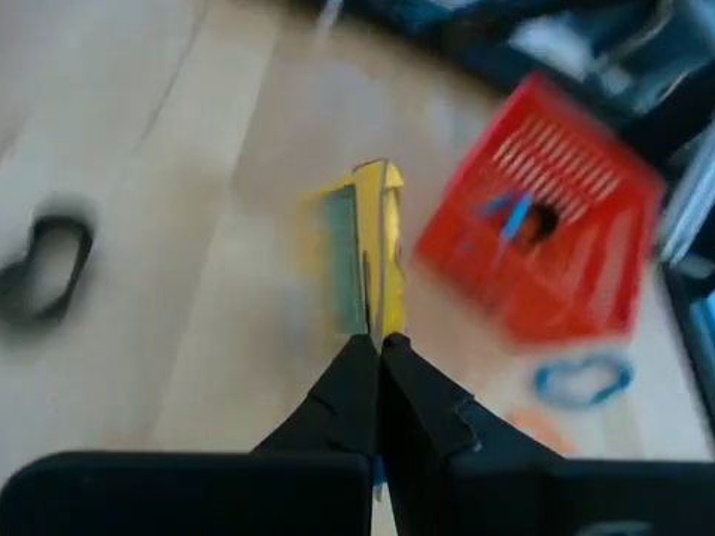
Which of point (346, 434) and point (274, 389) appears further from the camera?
point (274, 389)

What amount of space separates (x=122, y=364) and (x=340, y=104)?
197mm

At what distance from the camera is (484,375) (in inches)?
9.42

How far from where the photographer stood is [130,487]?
3.5 centimetres

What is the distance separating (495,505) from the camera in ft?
0.15

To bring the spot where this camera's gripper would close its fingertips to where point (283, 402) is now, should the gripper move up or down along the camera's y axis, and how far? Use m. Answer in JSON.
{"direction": "down", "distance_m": 0.033}

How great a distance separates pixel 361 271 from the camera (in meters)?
0.11

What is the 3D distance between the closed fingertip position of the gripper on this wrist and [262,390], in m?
0.09

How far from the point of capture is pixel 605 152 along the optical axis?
30.2cm

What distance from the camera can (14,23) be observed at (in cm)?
21.6

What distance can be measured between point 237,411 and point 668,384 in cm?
26.4

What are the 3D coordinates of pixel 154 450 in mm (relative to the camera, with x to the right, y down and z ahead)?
(-71, 64, 163)

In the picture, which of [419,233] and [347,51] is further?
[347,51]

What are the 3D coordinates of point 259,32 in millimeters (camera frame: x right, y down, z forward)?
(-60, -145, 293)

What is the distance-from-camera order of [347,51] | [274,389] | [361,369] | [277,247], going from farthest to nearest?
[347,51]
[277,247]
[274,389]
[361,369]

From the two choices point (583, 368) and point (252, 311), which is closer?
point (252, 311)

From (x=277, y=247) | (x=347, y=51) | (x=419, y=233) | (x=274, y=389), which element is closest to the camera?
(x=274, y=389)

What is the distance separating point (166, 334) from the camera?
178mm

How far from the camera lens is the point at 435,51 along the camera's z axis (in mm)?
369

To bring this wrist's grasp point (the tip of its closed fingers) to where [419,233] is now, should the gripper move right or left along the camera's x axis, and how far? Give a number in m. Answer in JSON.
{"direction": "right", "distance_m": 0.031}

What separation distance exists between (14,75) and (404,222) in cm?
19.8

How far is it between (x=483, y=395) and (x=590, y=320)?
59mm

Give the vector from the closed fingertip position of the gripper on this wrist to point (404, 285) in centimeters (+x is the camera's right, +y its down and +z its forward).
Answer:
(2.1, -1.2, 13.5)

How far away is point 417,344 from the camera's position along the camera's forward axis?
0.23m

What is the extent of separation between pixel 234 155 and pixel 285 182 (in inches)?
1.11

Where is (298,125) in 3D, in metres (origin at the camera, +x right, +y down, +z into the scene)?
(-0.033, -0.079, 0.267)

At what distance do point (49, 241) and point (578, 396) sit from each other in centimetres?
26.2
